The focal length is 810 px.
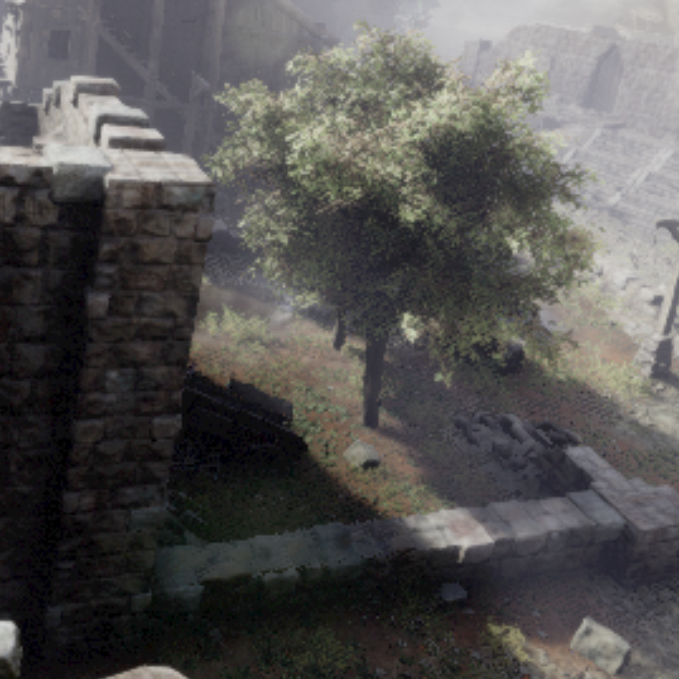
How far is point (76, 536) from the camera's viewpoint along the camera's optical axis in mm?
10635

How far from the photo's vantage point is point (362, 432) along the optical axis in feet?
61.1

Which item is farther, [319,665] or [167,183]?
[319,665]

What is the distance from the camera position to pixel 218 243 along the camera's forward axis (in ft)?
84.7

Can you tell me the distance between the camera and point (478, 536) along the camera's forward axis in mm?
14557

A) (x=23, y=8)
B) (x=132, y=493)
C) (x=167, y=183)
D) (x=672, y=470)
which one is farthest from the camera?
(x=23, y=8)

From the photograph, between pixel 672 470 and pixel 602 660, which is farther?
pixel 672 470

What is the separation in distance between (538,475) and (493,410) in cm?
321

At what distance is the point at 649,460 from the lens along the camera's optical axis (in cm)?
2089

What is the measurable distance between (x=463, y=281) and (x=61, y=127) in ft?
27.1

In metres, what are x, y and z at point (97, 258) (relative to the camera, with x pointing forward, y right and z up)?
(9.03, -2.79, 0.93)

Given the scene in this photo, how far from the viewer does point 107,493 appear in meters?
10.6

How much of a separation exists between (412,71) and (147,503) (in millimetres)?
10380

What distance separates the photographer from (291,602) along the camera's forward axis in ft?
43.6

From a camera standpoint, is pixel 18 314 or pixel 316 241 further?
pixel 316 241

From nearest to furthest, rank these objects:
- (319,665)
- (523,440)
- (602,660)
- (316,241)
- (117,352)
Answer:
(117,352)
(319,665)
(602,660)
(316,241)
(523,440)

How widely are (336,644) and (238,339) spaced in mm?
9676

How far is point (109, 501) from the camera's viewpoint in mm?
10617

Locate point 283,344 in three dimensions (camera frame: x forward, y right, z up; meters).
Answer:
(21.76, -1.54, 0.00)

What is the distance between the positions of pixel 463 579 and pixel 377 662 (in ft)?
7.92

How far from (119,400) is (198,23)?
23.2m

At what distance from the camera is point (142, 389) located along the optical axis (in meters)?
10.1

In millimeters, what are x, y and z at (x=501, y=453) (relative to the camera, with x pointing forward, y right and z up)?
(18644, 3322, -2194)
